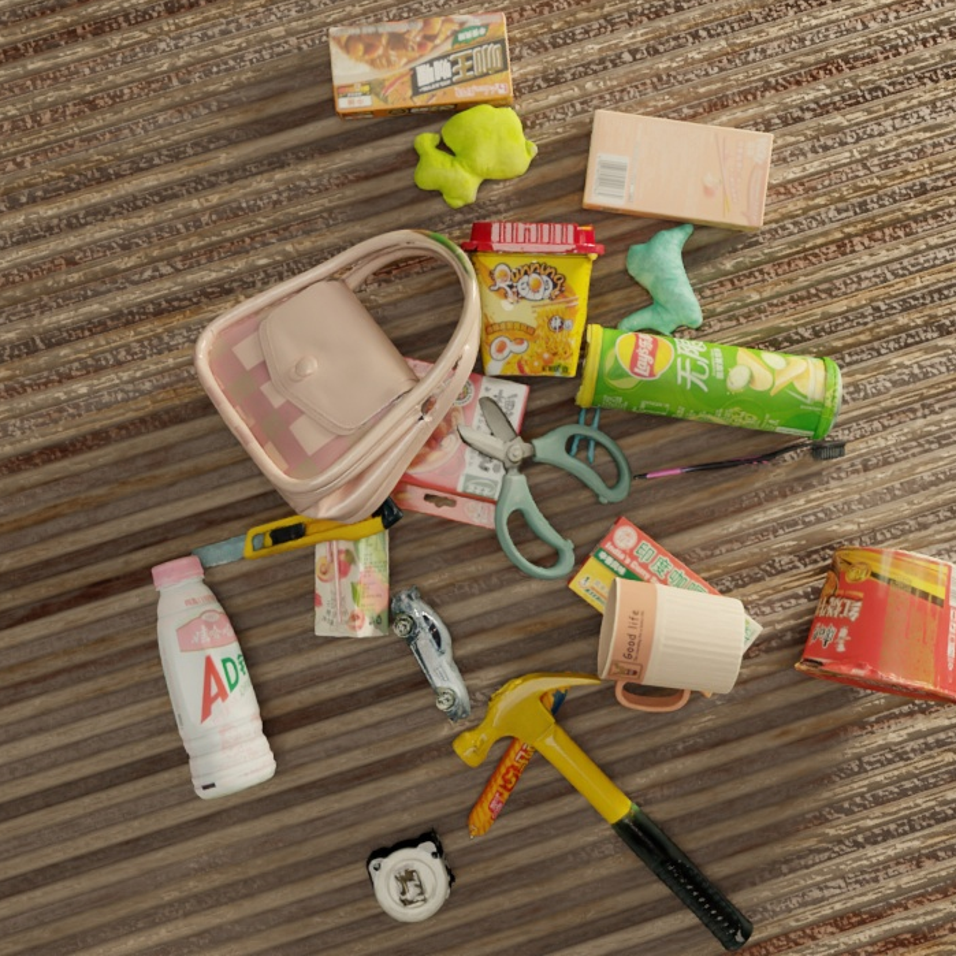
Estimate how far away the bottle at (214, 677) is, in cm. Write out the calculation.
Opposite edges: (172, 561), (239, 792)
Actual size across the view ~ 20.1 cm
Size in pixels = sqrt((239 - 172)**2 + (792 - 561)**2) = 241 px
Focal length ~ 1250 px
Distance from the camera = focal length * actual size / size in pixels = 1250 * 20.1 / 241 = 104.3 cm
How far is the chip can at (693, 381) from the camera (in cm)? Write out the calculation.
Opposite edges: (582, 364), (840, 403)
Actual size across the view ~ 22.2 cm
Size in pixels = sqrt((840 - 582)**2 + (403 - 364)**2) = 261 px
Distance from the camera = focal length * actual size / size in pixels = 1250 * 22.2 / 261 = 106.3 cm
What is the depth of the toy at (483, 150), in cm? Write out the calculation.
Opposite edges: (416, 185), (522, 125)
Actual size across the view ~ 10.6 cm
Size in pixels = sqrt((522 - 416)**2 + (185 - 125)**2) = 122 px
Distance from the camera = focal length * actual size / size in pixels = 1250 * 10.6 / 122 = 108.6 cm
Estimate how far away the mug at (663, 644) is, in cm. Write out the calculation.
Opposite edges: (598, 646), (745, 646)
Actual size across the view ~ 12.1 cm
Size in pixels = 745 - 598 = 147 px
Distance from the camera = focal length * actual size / size in pixels = 1250 * 12.1 / 147 = 102.9 cm
